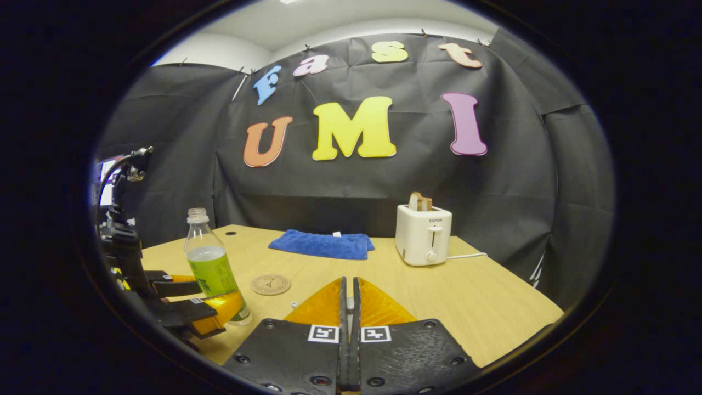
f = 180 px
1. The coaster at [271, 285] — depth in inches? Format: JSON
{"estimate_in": 12.2}
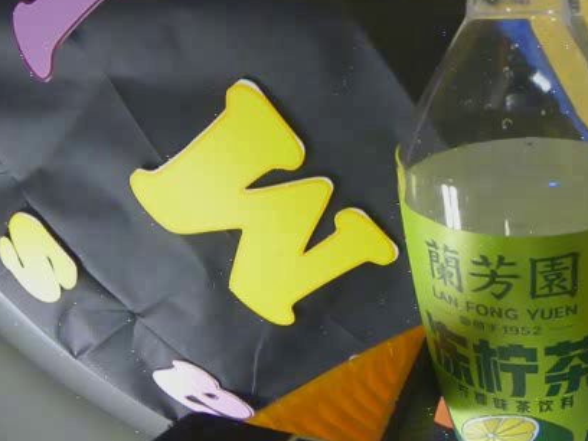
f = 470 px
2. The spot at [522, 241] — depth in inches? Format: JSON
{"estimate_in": 3.0}
